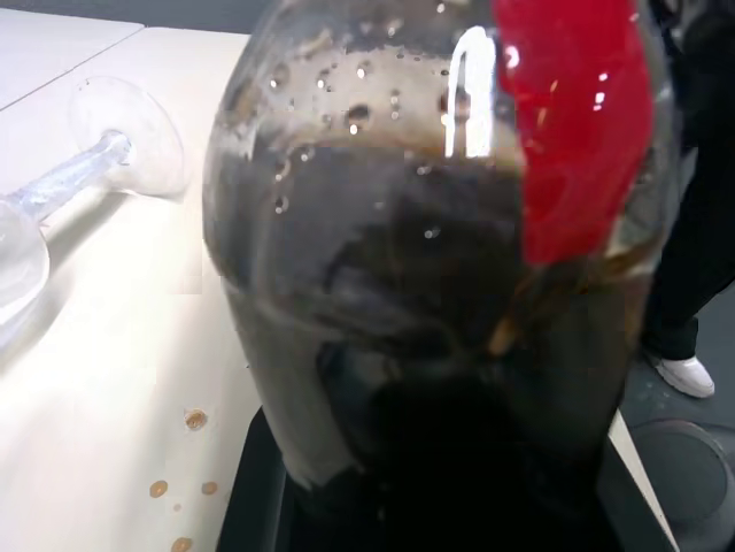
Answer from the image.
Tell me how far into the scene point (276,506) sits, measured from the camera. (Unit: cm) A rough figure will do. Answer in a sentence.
Point (276,506) has a depth from the camera of 6 centimetres.
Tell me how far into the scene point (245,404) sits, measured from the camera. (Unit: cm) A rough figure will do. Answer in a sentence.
Point (245,404) has a depth from the camera of 17 centimetres.
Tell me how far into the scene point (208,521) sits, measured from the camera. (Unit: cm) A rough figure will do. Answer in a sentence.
Point (208,521) has a depth from the camera of 14 centimetres.
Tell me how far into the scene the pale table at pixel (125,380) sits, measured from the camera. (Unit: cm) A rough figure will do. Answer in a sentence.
The pale table at pixel (125,380) has a depth from the camera of 17 centimetres.
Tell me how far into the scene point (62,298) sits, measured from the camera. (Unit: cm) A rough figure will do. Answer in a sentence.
Point (62,298) has a depth from the camera of 20 centimetres.
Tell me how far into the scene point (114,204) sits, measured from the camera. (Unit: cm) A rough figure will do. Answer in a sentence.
Point (114,204) has a depth from the camera of 25 centimetres.
